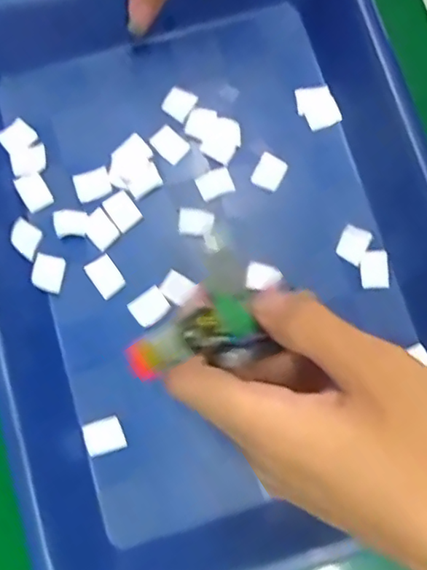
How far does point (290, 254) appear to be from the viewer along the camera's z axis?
1.072ft

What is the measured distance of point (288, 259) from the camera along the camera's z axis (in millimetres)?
326

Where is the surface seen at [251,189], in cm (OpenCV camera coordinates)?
(2.2, -5.5, 33.0)

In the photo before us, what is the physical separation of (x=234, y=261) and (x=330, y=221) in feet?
0.20

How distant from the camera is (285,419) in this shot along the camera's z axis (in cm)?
18.7

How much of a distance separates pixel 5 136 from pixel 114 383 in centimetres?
15.9

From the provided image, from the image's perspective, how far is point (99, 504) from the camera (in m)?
0.30

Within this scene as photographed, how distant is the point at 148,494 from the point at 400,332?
0.540ft

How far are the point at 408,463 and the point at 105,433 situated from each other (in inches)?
6.76

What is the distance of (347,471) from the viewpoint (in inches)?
7.09

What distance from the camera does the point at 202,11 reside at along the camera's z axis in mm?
347

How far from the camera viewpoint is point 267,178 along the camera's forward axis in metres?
0.33

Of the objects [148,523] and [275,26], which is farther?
[275,26]

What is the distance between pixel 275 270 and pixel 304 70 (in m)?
0.13

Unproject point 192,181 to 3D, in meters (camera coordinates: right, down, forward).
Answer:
(-0.012, -0.060, 0.331)

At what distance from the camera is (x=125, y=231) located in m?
0.32

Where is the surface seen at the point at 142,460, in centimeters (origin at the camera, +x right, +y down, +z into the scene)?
(-3.8, 9.4, 30.0)

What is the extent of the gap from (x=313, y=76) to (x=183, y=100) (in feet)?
0.26

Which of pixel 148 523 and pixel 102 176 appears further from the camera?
pixel 102 176

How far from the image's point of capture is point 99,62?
0.35 metres
